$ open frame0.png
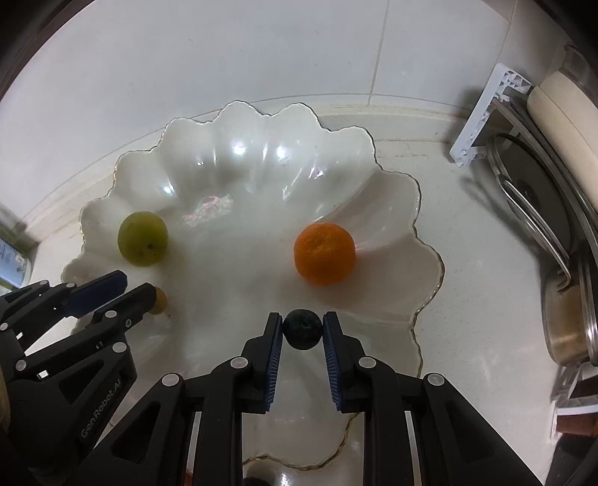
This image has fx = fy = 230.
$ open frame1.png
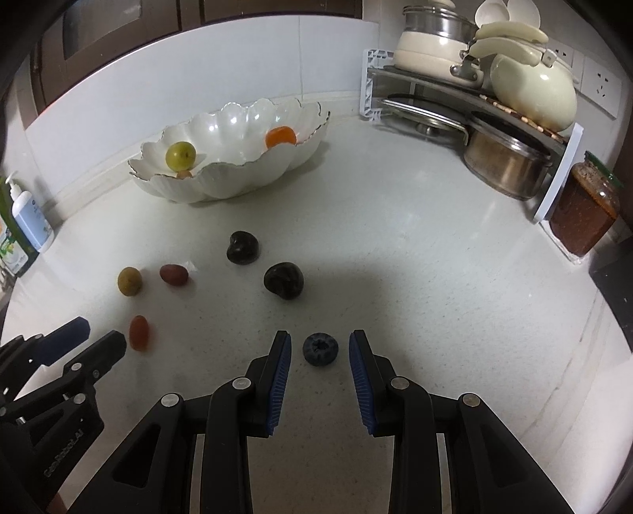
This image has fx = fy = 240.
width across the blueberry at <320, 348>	23 mm
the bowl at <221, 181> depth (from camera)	208 mm
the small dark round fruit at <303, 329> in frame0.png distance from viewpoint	115 mm
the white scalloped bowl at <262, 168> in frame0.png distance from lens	207 mm
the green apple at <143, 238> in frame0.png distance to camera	152 mm
